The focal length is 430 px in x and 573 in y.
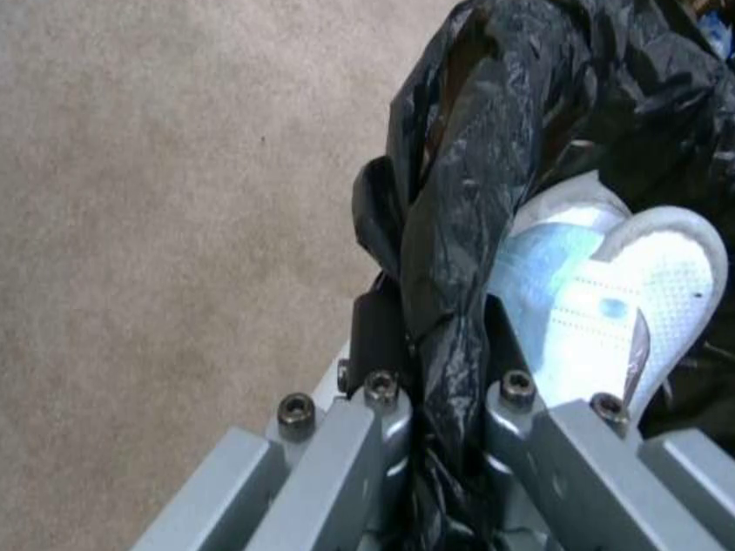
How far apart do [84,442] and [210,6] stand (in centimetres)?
53.5

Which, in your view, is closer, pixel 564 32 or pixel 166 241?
pixel 564 32

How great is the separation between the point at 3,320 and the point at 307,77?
51.0 cm

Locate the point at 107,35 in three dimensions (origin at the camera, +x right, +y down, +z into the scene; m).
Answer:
(-0.350, -0.243, 0.590)

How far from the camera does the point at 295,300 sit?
579 mm

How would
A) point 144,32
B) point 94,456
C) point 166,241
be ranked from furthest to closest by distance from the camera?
point 144,32
point 166,241
point 94,456

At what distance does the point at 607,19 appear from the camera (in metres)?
0.15

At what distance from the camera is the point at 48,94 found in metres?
0.52

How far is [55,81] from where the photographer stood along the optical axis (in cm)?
53.0

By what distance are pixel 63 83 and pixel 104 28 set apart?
96 mm

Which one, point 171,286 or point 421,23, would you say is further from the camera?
point 421,23

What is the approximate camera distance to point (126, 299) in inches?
18.80

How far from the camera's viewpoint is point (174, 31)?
0.65 meters

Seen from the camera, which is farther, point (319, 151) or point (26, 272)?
point (319, 151)

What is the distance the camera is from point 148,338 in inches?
18.61

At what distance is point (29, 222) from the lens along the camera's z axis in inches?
18.09

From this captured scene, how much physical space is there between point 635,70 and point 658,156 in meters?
0.04

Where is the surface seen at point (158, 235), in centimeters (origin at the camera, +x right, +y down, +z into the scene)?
(-25.0, -3.6, 52.1)

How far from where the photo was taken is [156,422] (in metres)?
0.45

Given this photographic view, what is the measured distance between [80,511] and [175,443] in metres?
0.09

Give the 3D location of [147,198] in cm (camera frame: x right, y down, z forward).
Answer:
(-26.8, -7.0, 53.2)

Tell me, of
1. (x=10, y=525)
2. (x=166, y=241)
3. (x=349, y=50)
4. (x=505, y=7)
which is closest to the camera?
(x=505, y=7)

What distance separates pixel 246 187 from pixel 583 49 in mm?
523
